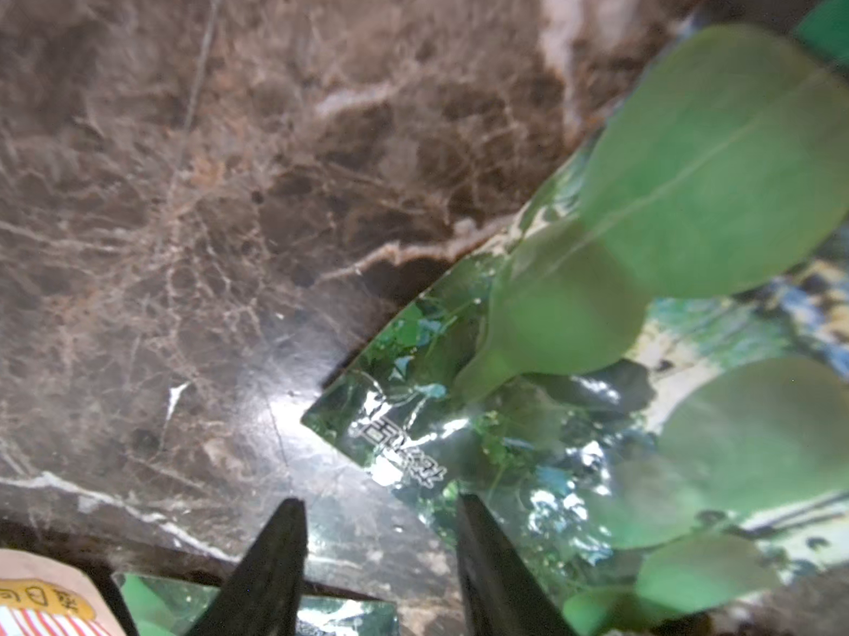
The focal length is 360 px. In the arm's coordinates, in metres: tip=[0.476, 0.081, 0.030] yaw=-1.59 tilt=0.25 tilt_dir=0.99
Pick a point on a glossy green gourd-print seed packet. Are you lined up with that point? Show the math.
Glossy green gourd-print seed packet: pixel (643, 373)
Going straight down, the gripper lands at: (391, 475)
Offset right in the picture ≈ 0.058 m
Offset up in the picture ≈ 0.039 m
Picture right, in the arm's axes = (cos(yaw), sin(yaw)) = (cos(-1.59), sin(-1.59)) = (-0.019, -1.000)
Picture up, in the arm's axes = (-sin(yaw), cos(yaw)) = (1.000, -0.019)
Move = offset right × picture right + offset up × picture up = 0.058 × (-0.019, -1.000) + 0.039 × (1.000, -0.019) = (0.038, -0.059) m
Target = tip + move = (0.476, 0.081) + (0.038, -0.059) = (0.514, 0.022) m
Distance to move = √(0.038² + (-0.059)²) = 0.070 m
Lined up (within 0.02 m)? 0.070 ≥ 0.02, so no
